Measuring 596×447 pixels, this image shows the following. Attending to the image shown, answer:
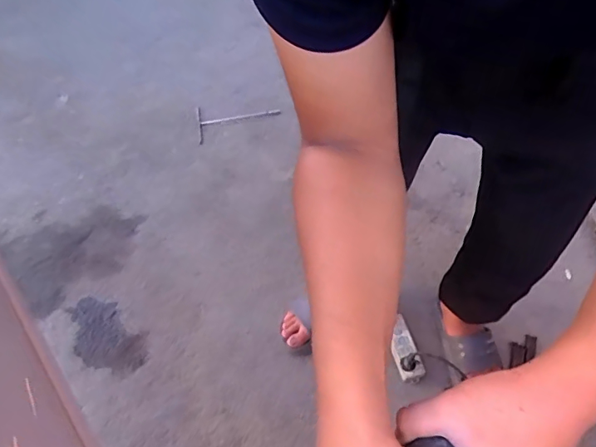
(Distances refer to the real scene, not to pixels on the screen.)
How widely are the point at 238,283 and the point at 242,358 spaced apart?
0.659 ft

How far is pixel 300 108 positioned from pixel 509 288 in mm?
605

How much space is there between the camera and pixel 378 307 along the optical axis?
1.141 feet

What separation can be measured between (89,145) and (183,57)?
481mm

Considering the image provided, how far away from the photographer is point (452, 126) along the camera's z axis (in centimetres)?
66.7

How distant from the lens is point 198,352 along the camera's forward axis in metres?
1.150

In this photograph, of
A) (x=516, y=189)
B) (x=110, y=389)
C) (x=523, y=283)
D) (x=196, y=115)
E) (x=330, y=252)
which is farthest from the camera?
(x=196, y=115)

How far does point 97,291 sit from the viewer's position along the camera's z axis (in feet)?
4.109

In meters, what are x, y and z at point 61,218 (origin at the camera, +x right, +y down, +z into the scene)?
(-0.673, -0.015, 1.362)

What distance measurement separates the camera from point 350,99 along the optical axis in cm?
36.3

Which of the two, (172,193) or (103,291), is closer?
(103,291)

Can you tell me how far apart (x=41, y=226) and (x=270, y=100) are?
0.801 m

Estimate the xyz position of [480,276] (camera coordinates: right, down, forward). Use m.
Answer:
(0.321, 0.093, 0.846)

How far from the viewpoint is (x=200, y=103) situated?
1600 millimetres

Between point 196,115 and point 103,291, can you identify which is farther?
point 196,115

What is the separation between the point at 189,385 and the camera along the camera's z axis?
111.2 centimetres

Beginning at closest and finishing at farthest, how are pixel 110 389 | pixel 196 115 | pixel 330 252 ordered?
pixel 330 252, pixel 110 389, pixel 196 115

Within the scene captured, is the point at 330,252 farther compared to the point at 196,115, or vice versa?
the point at 196,115

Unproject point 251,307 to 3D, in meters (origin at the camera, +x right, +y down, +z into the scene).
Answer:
(-0.118, 0.211, 1.213)

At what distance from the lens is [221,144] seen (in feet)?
4.990

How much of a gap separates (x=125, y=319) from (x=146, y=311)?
5.3 cm

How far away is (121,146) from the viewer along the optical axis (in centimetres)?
155.2

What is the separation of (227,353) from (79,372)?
0.352 metres
